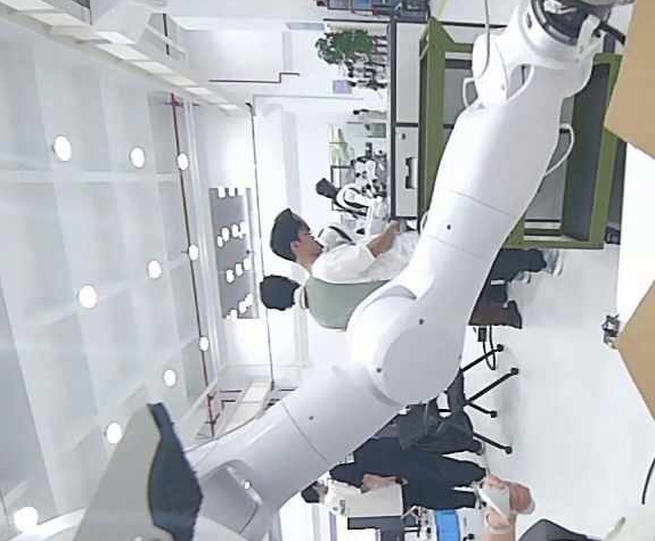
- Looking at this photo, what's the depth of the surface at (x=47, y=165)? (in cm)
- Roughly 582.2 cm.
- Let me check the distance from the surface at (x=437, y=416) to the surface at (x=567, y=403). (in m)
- Around 1.480 m.
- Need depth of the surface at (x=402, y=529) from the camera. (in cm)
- The surface at (x=402, y=529) sits about 436.8 cm away.
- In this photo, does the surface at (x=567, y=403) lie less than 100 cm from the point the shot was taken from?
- No.
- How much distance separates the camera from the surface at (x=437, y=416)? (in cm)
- Looks like 388.2 cm.
